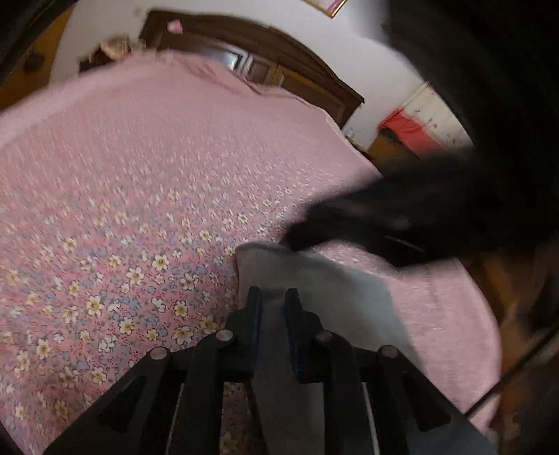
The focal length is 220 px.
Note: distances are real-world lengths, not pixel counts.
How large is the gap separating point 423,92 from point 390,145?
107.9 centimetres

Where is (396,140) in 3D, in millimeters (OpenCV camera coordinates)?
(1552, -1214, 2082)

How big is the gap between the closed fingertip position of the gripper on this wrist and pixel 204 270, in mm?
62

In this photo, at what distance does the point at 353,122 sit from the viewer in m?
2.212

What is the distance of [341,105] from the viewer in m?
1.943

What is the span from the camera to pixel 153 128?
0.948 ft

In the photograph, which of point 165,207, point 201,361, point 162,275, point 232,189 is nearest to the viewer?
point 201,361

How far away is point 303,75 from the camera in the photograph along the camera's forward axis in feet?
5.299

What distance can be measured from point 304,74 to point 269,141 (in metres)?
1.804

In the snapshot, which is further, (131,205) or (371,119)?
(371,119)

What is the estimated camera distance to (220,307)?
5.76 inches

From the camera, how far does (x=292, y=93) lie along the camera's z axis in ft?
5.581

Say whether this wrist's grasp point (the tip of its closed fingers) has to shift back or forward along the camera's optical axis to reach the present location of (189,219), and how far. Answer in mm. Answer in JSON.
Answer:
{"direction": "forward", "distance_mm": 60}

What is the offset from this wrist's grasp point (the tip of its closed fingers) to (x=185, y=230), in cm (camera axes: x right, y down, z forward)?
(-7.6, -4.2, 4.9)

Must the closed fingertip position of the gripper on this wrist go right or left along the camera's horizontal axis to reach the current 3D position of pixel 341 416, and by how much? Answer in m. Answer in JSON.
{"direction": "right", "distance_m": 0.020}

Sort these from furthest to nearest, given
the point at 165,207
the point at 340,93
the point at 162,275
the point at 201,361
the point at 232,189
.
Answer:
the point at 340,93 → the point at 232,189 → the point at 165,207 → the point at 162,275 → the point at 201,361

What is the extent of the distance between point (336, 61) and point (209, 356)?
101.28 inches

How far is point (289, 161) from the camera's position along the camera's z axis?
0.443m

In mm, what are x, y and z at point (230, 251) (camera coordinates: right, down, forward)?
(-36, 11, 189)

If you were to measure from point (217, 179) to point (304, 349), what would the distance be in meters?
0.237

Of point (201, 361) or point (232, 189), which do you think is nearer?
point (201, 361)

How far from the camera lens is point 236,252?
18.3 cm

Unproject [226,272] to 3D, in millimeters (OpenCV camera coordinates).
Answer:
(-36, 27, 171)

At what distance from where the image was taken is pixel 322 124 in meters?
1.535

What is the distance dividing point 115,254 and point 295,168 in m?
0.381

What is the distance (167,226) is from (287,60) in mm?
2136

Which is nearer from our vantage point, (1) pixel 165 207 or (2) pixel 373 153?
(1) pixel 165 207
